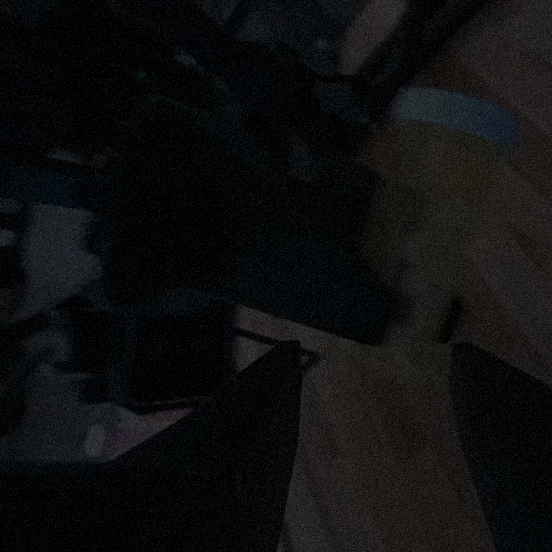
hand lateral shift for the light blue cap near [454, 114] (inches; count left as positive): -0.5
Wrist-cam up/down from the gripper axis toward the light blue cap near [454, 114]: up
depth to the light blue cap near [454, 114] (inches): 3.9
